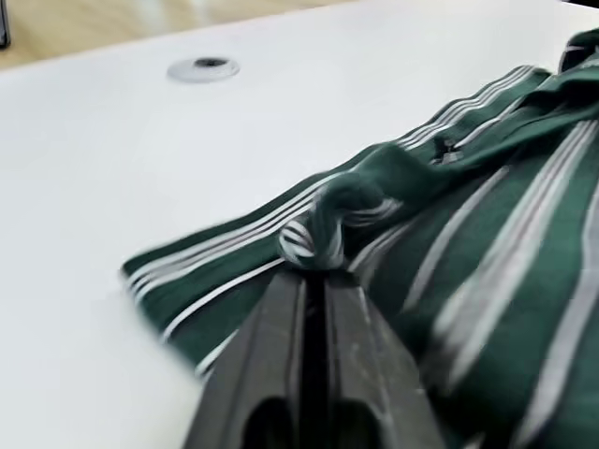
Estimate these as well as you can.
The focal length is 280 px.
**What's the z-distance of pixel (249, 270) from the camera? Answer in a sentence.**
The camera is separated from pixel (249, 270) by 9.3 cm.

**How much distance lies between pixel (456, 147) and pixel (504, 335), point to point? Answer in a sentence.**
The distance separating pixel (456, 147) and pixel (504, 335) is roughly 10.0 cm.

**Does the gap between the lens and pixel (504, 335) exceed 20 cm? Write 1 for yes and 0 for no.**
0

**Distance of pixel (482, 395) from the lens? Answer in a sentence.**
Pixel (482, 395) appears at a camera distance of 6.1 cm.

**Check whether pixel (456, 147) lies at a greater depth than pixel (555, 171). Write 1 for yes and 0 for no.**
1

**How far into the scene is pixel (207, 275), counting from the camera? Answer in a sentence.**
In this image, the depth of pixel (207, 275) is roughly 9.3 cm.

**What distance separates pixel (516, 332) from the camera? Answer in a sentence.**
Along the camera's viewing axis, pixel (516, 332) is 6.4 cm out.

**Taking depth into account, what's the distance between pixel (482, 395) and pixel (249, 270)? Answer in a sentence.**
Between pixel (482, 395) and pixel (249, 270), the distance is 6.9 cm.

